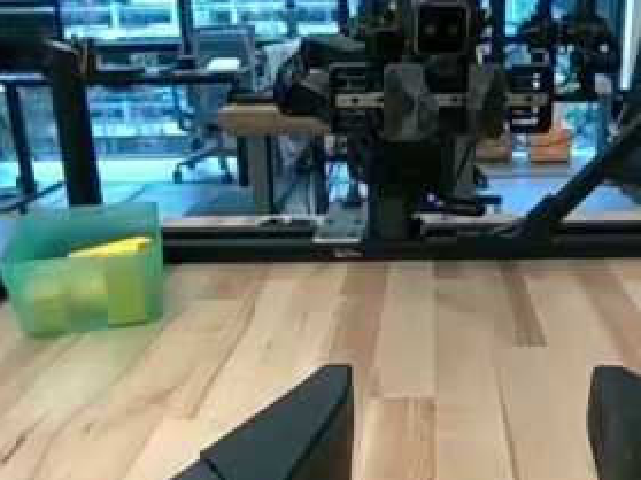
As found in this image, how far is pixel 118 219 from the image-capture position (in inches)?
25.81

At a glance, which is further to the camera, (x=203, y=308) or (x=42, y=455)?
(x=203, y=308)

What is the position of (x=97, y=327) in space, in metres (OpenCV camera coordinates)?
(-0.168, 0.068, 0.590)

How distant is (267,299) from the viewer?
604 mm

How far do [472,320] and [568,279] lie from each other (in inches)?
3.92

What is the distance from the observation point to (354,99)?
2.030 ft

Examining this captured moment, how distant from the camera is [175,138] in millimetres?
3632

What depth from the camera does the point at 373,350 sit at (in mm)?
497

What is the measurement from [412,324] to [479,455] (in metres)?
0.161

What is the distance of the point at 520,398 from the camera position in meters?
0.416

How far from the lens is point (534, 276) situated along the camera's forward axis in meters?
0.574

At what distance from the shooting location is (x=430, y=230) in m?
0.689

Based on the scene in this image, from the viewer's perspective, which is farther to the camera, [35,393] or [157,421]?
[35,393]

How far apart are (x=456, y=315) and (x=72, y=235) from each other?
0.335 meters

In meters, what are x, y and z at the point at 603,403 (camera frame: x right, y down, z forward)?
(0.038, 0.022, 0.095)

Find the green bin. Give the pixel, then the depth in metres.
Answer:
[86,267], 0.577 metres

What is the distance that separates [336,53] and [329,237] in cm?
17.3

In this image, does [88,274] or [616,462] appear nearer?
[616,462]
